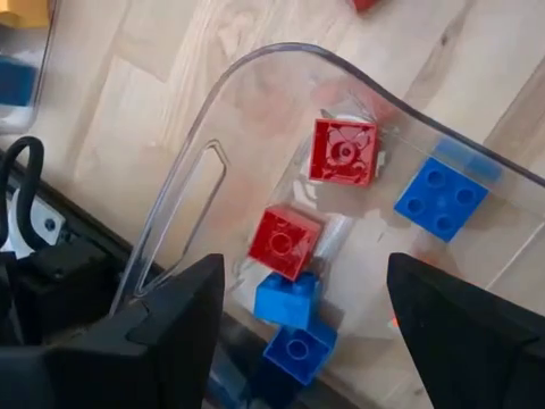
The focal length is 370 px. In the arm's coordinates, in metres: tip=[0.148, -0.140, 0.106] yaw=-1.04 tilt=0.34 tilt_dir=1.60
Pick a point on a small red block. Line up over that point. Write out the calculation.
Small red block: pixel (286, 233)
Going straight down, the gripper lands at: (344, 204)
Gap right in the image ≈ -0.029 m
Gap up in the image ≈ -0.013 m
Image right, in the arm's axes = (cos(yaw), sin(yaw)) = (cos(-1.04), sin(-1.04)) = (0.506, -0.862)
Image up, in the arm's axes = (-sin(yaw), cos(yaw)) = (0.862, 0.506)
Move = gap right * image right + gap up * image up = -0.029 * (0.506, -0.862) + (-0.013) * (0.862, 0.506) = (-0.026, 0.018) m
Target = tip + move = (0.148, -0.140) + (-0.026, 0.018) = (0.122, -0.122) m
Distance to move = sqrt((-0.026)^2 + 0.018^2) = 0.032 m
Lined up before moving (within 0.02 m)? 0.032 >= 0.02, so no
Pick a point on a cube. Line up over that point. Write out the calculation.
Cube: pixel (441, 199)
Going straight down, the gripper lands at: (344, 204)
Gap right in the image ≈ 0.049 m
Gap up in the image ≈ 0.010 m
Image right, in the arm's axes = (cos(yaw), sin(yaw)) = (cos(-1.04), sin(-1.04)) = (0.506, -0.862)
Image up, in the arm's axes = (-sin(yaw), cos(yaw)) = (0.862, 0.506)
Move = gap right * image right + gap up * image up = 0.049 * (0.506, -0.862) + 0.010 * (0.862, 0.506) = (0.033, -0.037) m
Target = tip + move = (0.148, -0.140) + (0.033, -0.037) = (0.181, -0.177) m
Distance to move = sqrt(0.033^2 + (-0.037)^2) = 0.050 m
Lined up before moving (within 0.02 m)? 0.050 >= 0.02, so no
